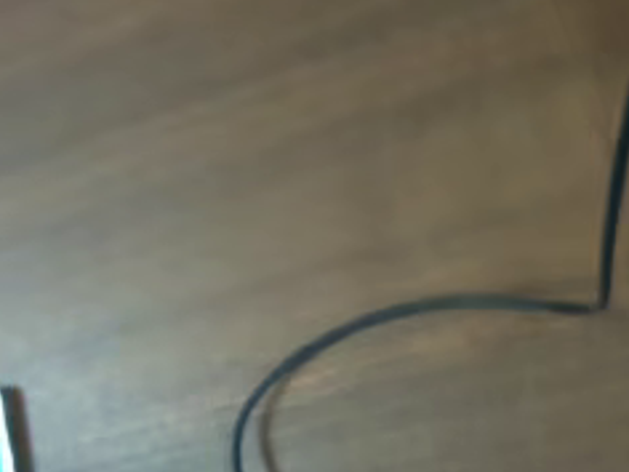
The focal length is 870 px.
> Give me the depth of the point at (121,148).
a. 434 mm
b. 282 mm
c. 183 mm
a
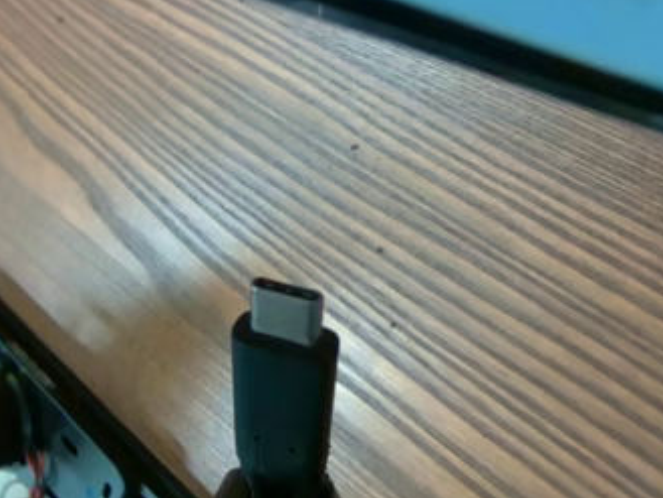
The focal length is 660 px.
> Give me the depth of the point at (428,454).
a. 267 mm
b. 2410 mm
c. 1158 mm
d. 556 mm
a
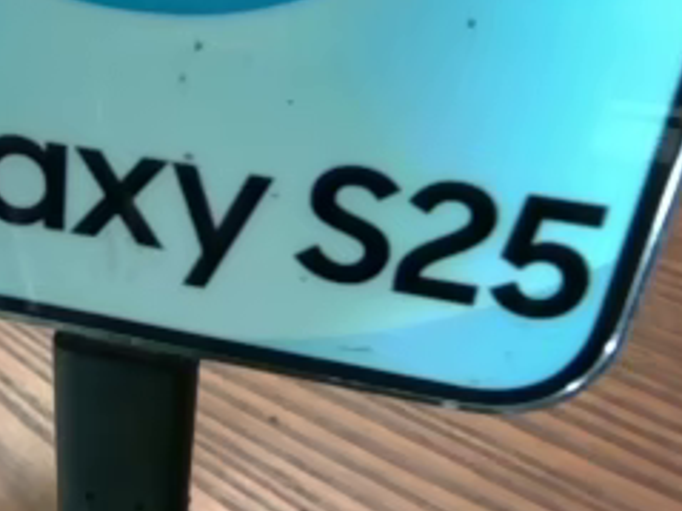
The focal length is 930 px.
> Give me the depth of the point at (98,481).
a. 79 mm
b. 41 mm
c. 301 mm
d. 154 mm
a
